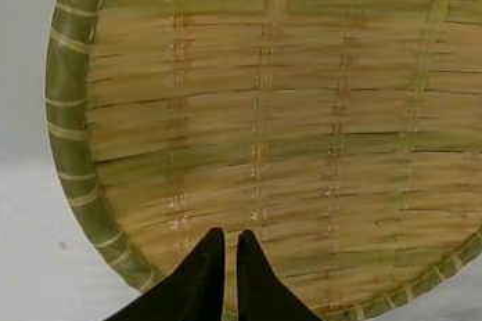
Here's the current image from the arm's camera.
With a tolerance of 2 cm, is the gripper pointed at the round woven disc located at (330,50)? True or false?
False

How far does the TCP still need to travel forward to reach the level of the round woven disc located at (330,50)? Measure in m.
Close to 0.049 m.

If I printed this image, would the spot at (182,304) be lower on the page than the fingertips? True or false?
True.

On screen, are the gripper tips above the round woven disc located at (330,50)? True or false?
False.

